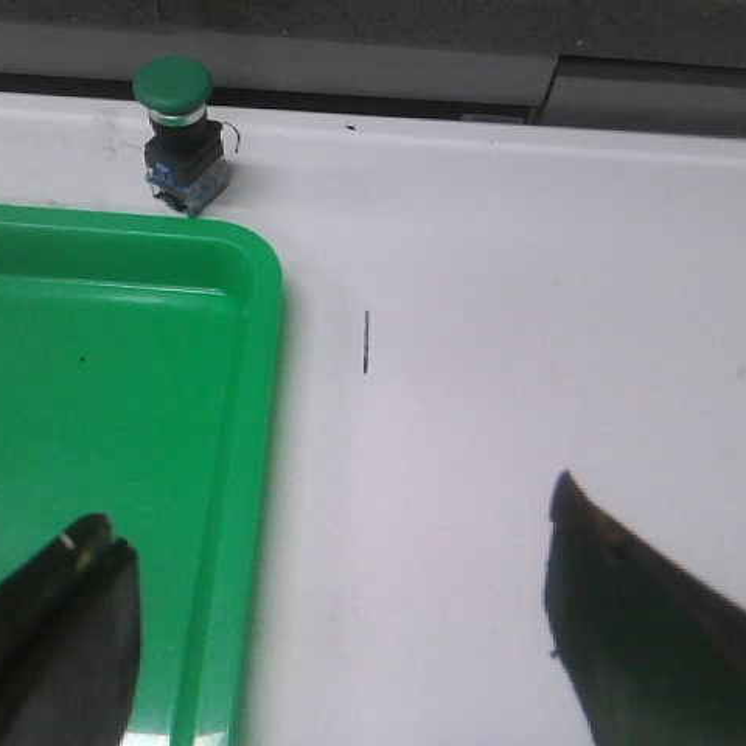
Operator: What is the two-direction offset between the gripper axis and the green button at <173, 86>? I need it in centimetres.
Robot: Move 7.6 cm left and 6.2 cm up.
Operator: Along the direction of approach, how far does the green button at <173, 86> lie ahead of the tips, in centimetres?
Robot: 29.1 cm.
